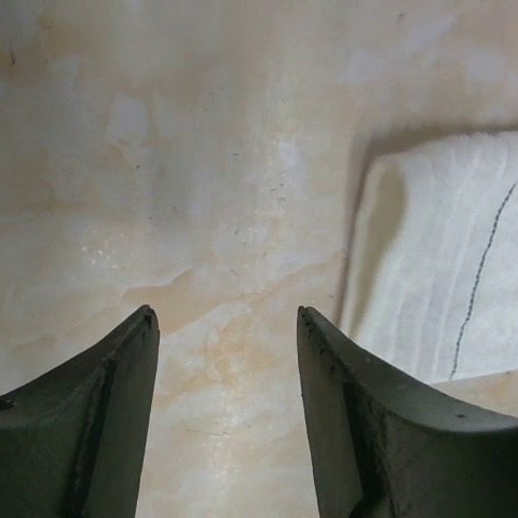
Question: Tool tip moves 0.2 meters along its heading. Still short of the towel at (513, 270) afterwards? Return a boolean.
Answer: False

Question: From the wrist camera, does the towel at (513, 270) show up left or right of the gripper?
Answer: Right.

